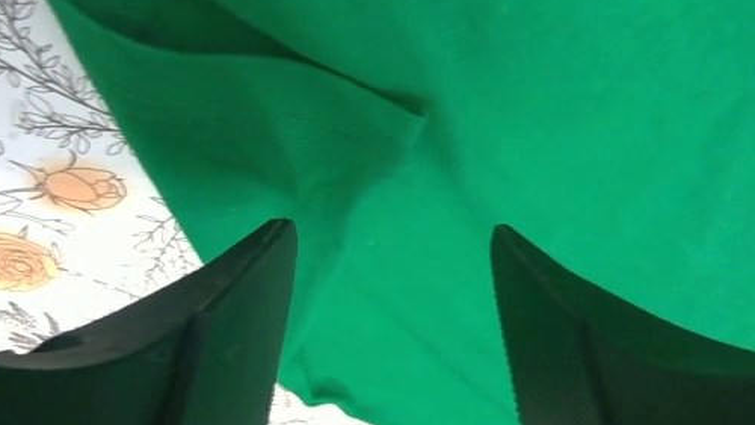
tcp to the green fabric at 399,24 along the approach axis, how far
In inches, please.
1.1 inches

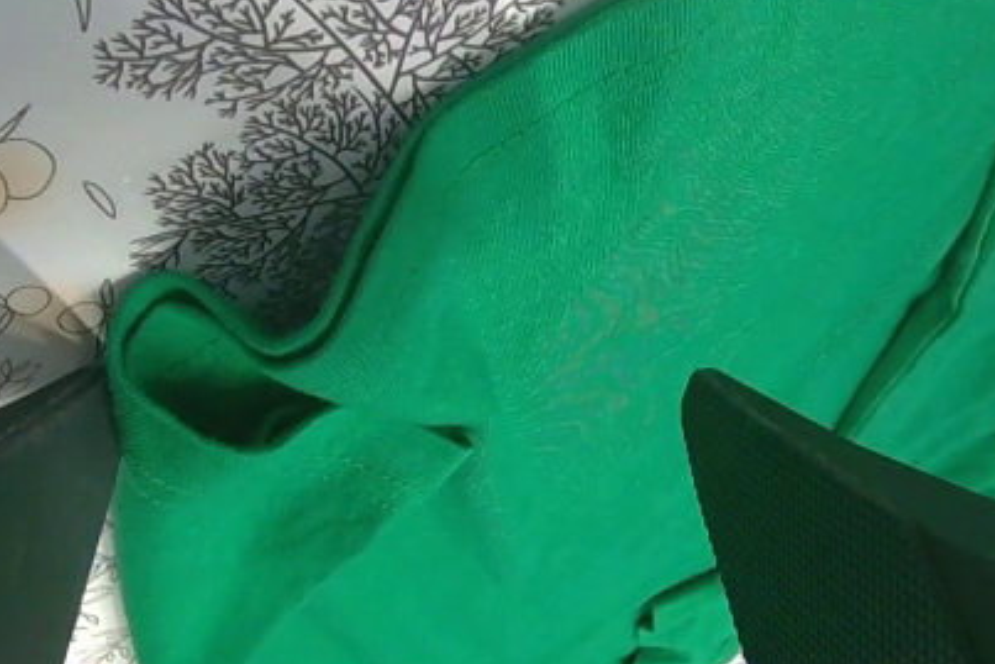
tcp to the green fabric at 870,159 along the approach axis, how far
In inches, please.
2.4 inches

